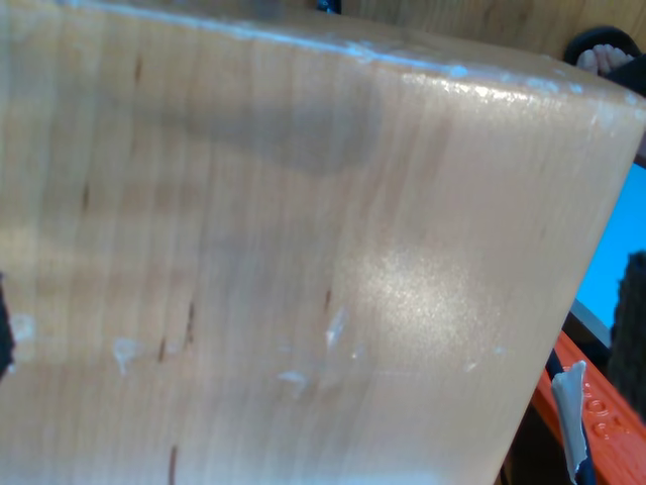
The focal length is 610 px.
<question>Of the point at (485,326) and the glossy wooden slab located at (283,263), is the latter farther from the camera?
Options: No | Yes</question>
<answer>No</answer>
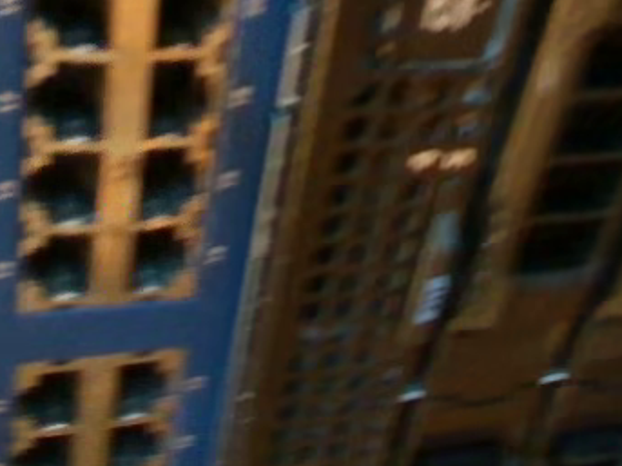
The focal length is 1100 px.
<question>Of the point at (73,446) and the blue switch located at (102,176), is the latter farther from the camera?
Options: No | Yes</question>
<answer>No</answer>
